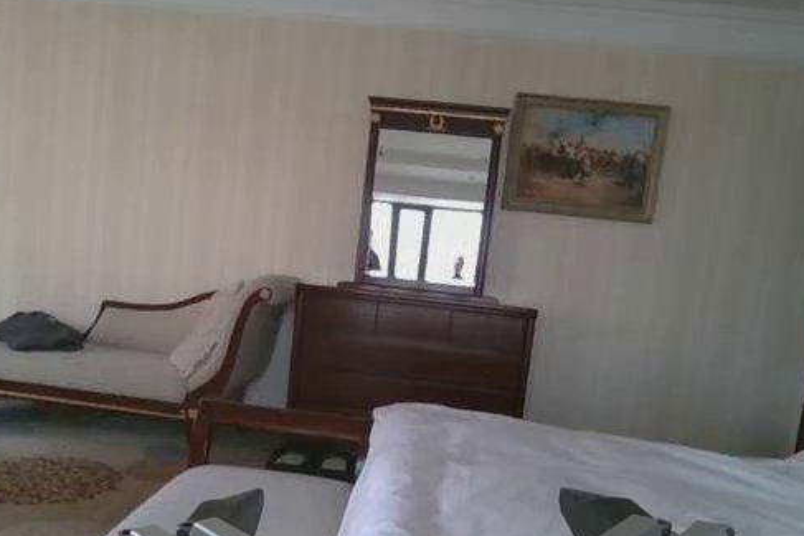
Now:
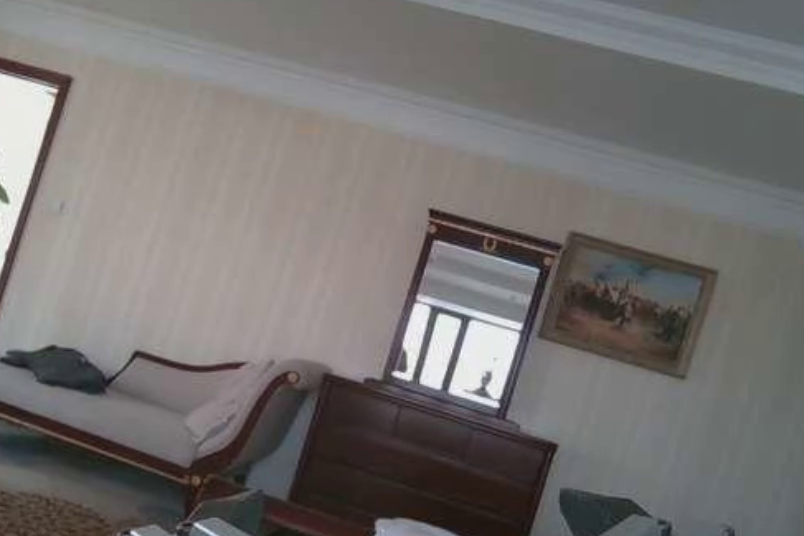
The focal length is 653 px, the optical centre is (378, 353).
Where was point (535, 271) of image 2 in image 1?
[487, 142]
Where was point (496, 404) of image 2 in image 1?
[472, 284]
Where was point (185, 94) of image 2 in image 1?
[88, 21]
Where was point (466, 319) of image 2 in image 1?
[428, 209]
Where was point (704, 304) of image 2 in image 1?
[660, 143]
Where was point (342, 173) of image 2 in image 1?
[272, 76]
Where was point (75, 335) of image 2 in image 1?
[37, 297]
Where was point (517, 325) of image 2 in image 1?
[479, 205]
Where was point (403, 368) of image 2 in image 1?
[375, 266]
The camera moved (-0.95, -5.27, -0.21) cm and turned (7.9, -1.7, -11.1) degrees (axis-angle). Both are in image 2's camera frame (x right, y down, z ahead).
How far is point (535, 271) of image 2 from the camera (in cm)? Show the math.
In image 1: (487, 142)
Lens distortion: small
With the camera's turn undone = (487, 142) rotated by (-7.9, 1.7, 11.1) degrees = (532, 262)
Disparity in y = 262 - 271 = -9 px, too small to triangulate
Depth by eye ≈ 351.1 cm
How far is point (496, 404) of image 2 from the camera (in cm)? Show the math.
In image 1: (472, 284)
Lens distortion: small
With the camera's turn undone = (472, 284) rotated by (-7.9, 1.7, 11.1) degrees = (494, 395)
Disparity in y = 395 - 404 = -9 px, too small to triangulate
Depth by eye ≈ 350.4 cm
